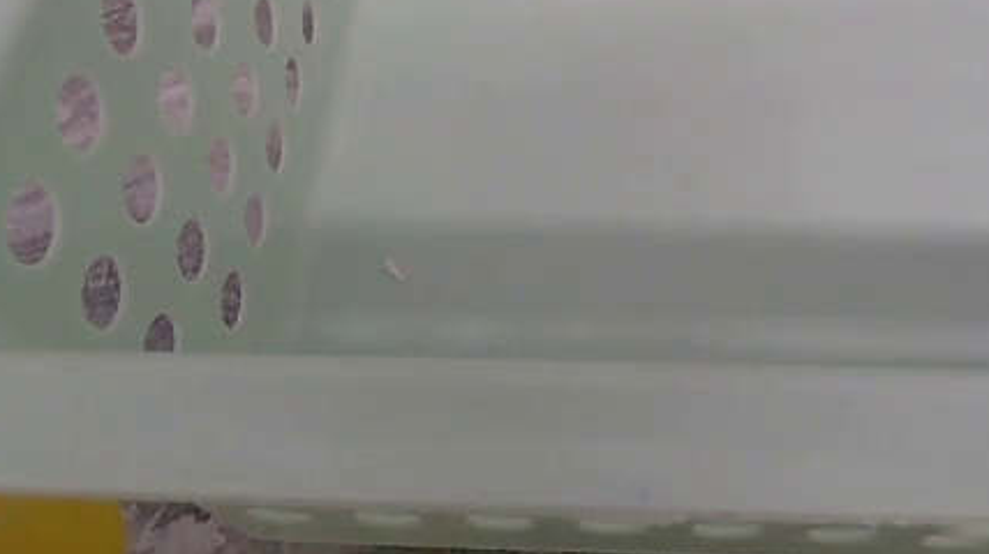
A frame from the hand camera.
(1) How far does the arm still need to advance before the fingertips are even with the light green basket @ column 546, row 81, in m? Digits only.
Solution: 0.110
